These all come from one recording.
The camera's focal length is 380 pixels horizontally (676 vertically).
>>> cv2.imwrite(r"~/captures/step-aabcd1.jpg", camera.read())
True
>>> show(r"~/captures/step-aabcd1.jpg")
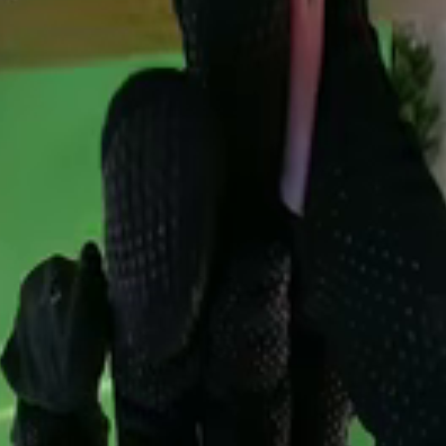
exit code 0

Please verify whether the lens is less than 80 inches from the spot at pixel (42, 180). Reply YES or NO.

YES

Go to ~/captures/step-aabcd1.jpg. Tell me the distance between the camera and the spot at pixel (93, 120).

42.8 inches

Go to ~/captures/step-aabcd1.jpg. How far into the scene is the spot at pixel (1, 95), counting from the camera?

39.5 inches

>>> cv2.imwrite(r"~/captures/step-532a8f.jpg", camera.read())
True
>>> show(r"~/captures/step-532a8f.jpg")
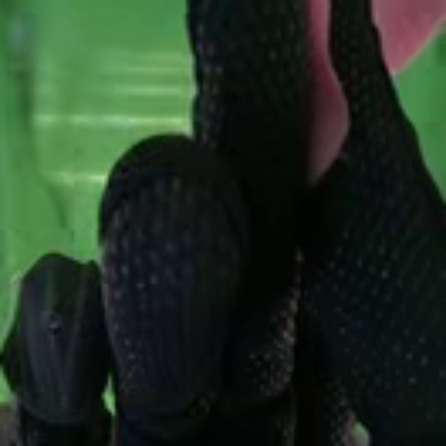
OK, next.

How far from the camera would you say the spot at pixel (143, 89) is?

45.1 inches

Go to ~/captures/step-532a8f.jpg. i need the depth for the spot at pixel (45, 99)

44.0 inches

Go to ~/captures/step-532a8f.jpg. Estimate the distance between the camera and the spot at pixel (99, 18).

42.4 inches

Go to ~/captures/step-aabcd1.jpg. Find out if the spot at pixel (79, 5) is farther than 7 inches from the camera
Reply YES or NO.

YES

